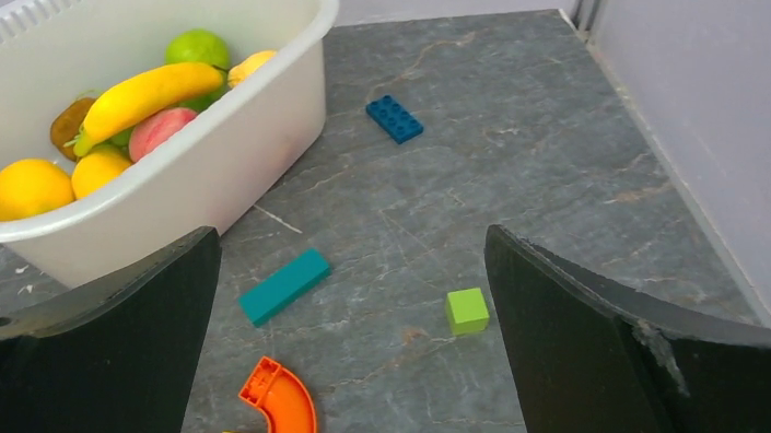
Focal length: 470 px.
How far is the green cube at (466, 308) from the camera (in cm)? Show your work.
True span ≈ 3.2 cm
Edges: (464, 290), (471, 333)
Span in pixels = sqrt((471 - 464)^2 + (333 - 290)^2) = 44 px
Depth = focal length * true span / span in pixels = 470 * 3.2 / 44 = 34.2 cm
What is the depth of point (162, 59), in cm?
55.4
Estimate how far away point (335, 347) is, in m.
0.36
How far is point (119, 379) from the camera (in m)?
0.09
